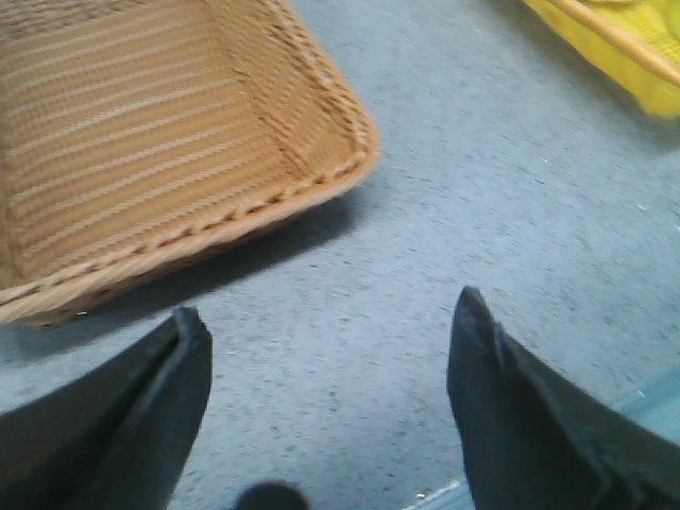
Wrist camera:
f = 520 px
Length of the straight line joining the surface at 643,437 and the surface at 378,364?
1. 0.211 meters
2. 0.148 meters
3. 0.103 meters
1.

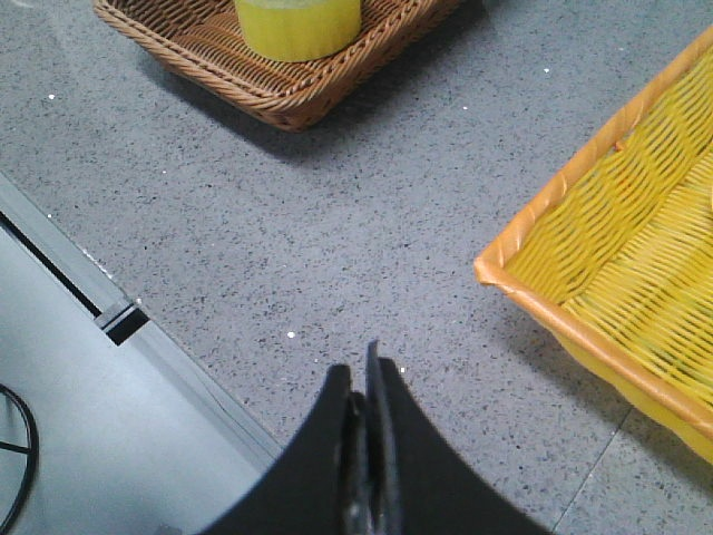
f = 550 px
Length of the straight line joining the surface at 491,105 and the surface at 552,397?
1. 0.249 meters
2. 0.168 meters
1.

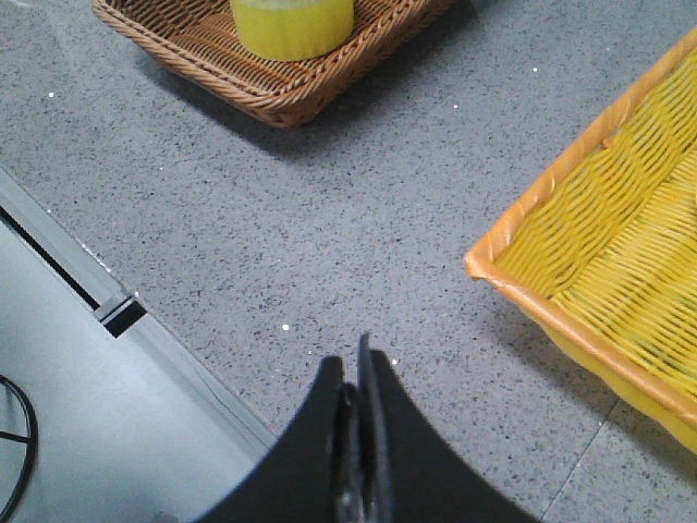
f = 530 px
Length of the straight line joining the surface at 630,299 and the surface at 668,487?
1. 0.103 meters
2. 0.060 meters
1.

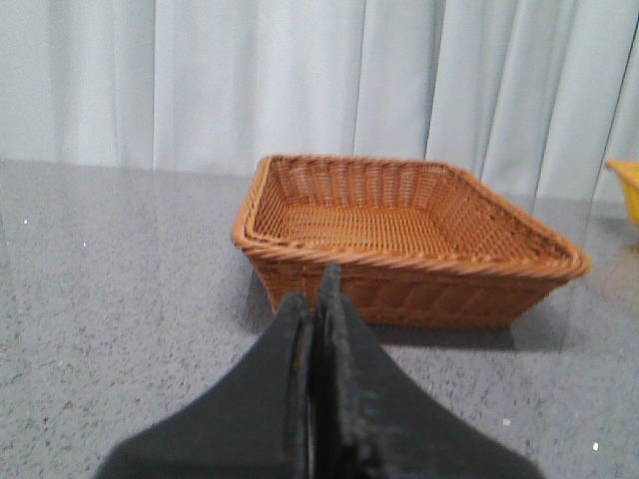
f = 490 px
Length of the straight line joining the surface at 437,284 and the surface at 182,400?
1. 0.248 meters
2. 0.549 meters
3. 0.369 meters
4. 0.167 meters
4.

